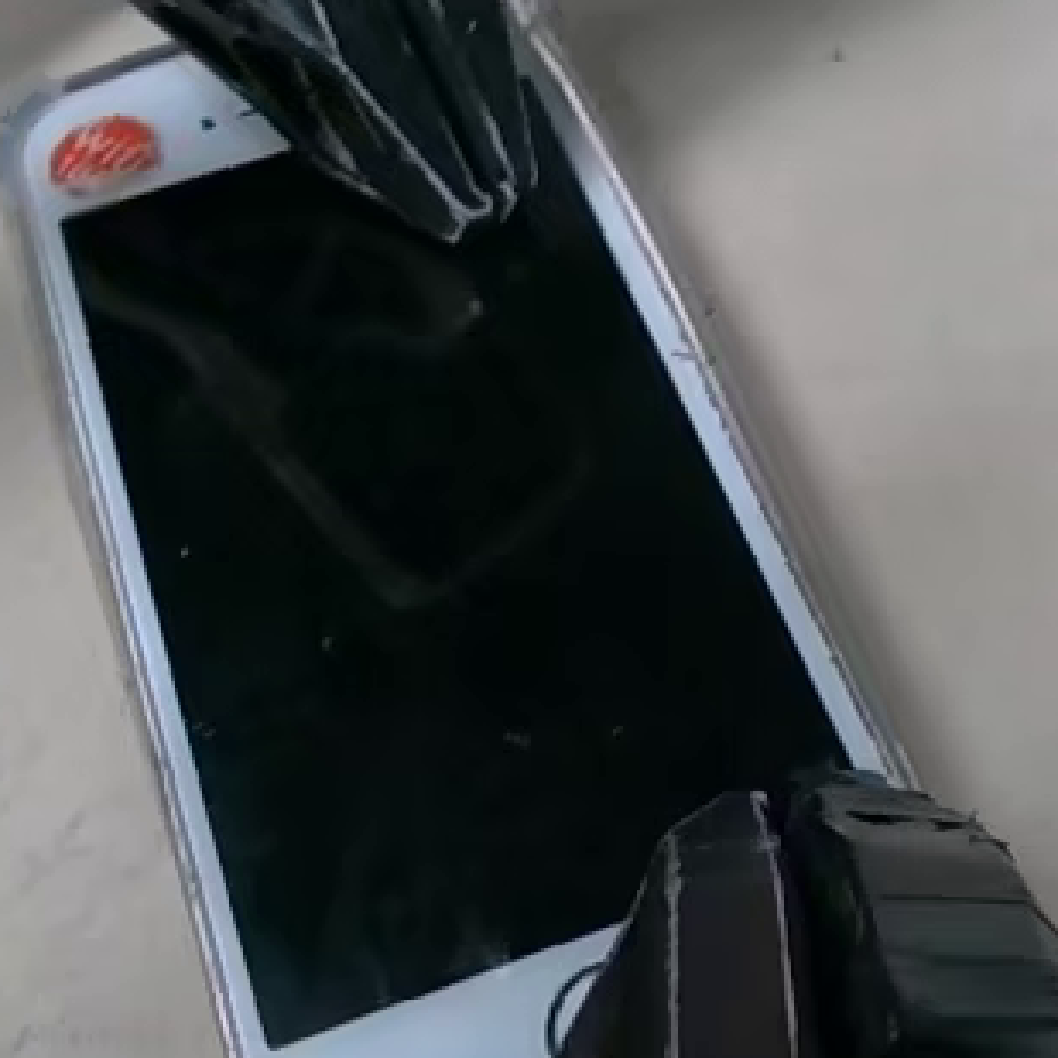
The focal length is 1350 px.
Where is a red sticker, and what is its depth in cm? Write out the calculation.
Position in the image: (104, 155)
Edge pixels: (44, 171), (154, 134)
Size in pixels = sqrt((154 - 44)**2 + (171 - 134)**2) = 116 px
Real size ~ 1.2 cm
Depth = focal length * real size / size in pixels = 1350 * 1.2 / 116 = 14.0 cm
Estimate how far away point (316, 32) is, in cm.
11.4
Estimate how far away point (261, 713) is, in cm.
11.4
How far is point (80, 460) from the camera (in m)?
0.12
